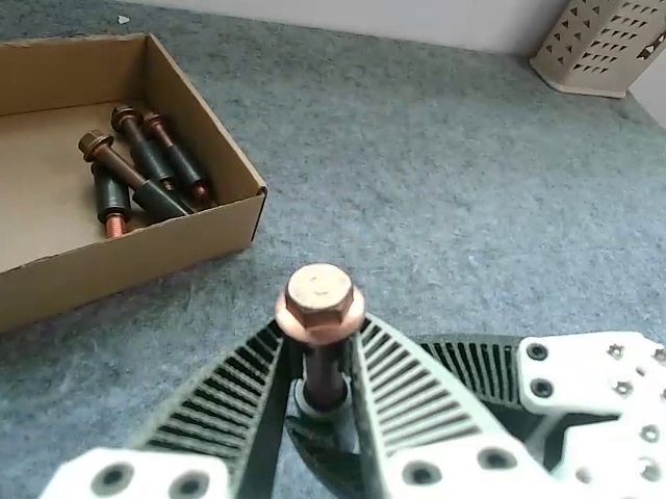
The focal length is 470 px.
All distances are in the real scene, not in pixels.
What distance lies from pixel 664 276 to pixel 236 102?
1.336 ft

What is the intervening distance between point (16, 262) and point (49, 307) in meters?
0.037

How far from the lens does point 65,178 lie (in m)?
0.281

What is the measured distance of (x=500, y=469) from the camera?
0.073 meters

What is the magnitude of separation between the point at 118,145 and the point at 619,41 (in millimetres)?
579

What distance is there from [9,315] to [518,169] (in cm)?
42.1

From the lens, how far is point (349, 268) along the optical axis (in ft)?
1.026

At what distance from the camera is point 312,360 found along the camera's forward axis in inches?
4.57

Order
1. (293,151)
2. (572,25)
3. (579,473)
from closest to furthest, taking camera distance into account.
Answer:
(579,473) → (293,151) → (572,25)

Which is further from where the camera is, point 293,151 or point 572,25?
point 572,25

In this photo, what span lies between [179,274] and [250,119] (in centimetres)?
16.0

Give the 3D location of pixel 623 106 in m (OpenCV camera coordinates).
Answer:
(0.399, -0.196, 0.646)

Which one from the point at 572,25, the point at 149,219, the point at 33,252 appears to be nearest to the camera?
the point at 33,252

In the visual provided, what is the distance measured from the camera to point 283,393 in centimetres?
10.9

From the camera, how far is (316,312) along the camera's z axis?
10.4 cm

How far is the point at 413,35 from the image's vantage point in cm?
55.4

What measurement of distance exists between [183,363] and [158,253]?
0.058 m

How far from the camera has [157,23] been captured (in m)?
0.413

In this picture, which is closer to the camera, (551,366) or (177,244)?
(551,366)

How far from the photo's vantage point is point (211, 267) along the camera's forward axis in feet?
0.916

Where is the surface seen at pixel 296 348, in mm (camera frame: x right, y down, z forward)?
(-9, 25, 116)

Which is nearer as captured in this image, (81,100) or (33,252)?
(33,252)

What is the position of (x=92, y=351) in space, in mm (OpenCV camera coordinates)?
(-117, 50, 228)
